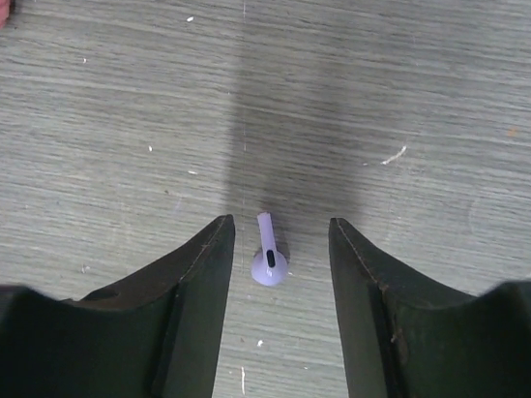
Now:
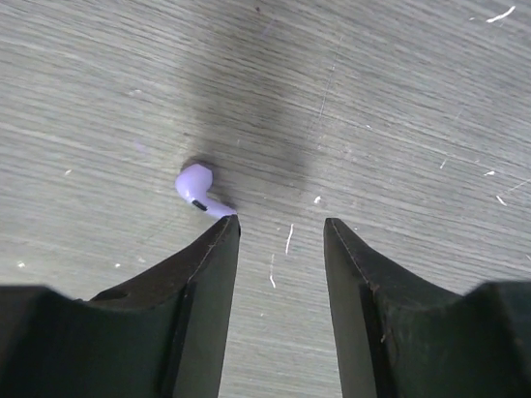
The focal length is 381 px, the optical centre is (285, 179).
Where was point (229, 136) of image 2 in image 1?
hidden
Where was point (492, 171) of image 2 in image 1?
hidden
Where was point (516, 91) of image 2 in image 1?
[437, 221]
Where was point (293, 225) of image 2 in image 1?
[243, 368]
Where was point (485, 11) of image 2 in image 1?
[376, 155]
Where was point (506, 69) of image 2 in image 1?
[418, 202]
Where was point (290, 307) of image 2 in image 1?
out of view
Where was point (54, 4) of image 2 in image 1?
[17, 213]
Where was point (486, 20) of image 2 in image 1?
[381, 163]
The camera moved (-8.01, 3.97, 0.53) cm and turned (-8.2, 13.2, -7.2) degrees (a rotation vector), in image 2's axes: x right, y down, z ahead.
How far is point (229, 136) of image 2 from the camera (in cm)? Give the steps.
Match in image 1: hidden, so can't triangulate
Depth by eye ≈ 16.7 cm
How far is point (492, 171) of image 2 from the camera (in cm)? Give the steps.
Match in image 1: hidden, so can't triangulate
Depth by eye ≈ 18.7 cm
